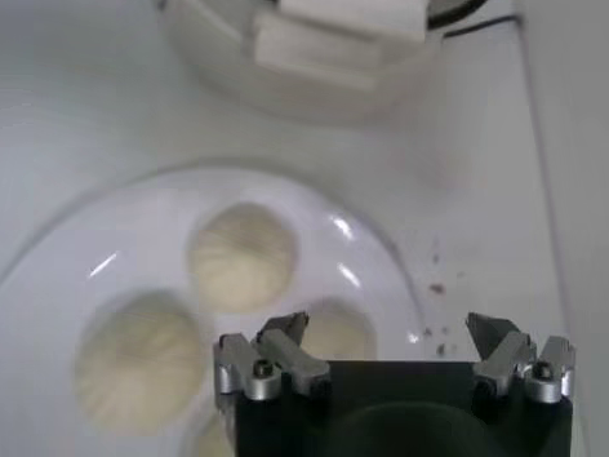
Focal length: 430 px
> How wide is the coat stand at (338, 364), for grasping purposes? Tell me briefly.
I don't see any coat stand in this image.
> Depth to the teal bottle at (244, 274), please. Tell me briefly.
I can't answer that: there isn't a teal bottle in the photo.
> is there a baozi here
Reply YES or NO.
YES
